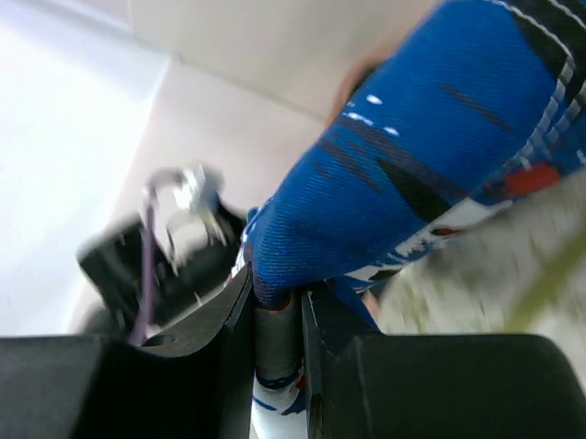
Need depth of the point at [73, 148] from the camera.
a: 40.6 centimetres
b: 74.7 centimetres
c: 137.4 centimetres
Answer:
b
Measured from the camera, is the point at [131, 88] farther than the point at [221, 333]?
a: Yes
b: No
Answer:
a
What's the depth to the point at [170, 132]?
a: 13.7 centimetres
b: 45.1 centimetres
c: 81.9 centimetres
d: 24.9 centimetres
Answer:
c
How far does the point at [317, 81] lie from the point of view of this shot?
a: 46.2 centimetres
b: 81.6 centimetres
Answer:
b
Find the distance between the point at [450, 86] and the camera.
a: 6.4 centimetres
b: 3.2 centimetres
c: 1.6 centimetres
d: 12.8 centimetres
Answer:
d
What's the depth of the point at [116, 315] in this frame?
a: 16.3 centimetres
b: 170.5 centimetres
c: 77.9 centimetres
d: 35.6 centimetres
Answer:
d
How far is the point at [116, 315] from the point at [221, 333]?
a: 32.8 centimetres
b: 91.0 centimetres
c: 54.7 centimetres
d: 151.5 centimetres
Answer:
a
In the actual world, the point at [317, 81] is how far from the point at [131, 88]?
a: 21.9 centimetres
b: 41.1 centimetres
Answer:
b
